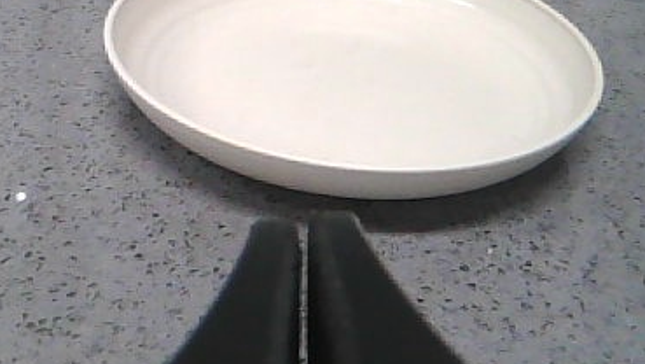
fingers to the white plate forward along the gripper's pointing direction ... 9.4 inches.
sideways offset of the white plate from fingertips ... Right 1.1 inches.
